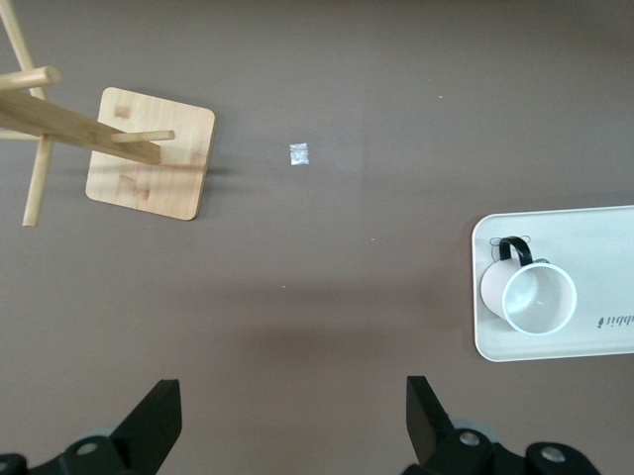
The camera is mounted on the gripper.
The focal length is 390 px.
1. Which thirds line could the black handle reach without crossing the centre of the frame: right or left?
right
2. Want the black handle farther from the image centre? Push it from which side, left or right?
left
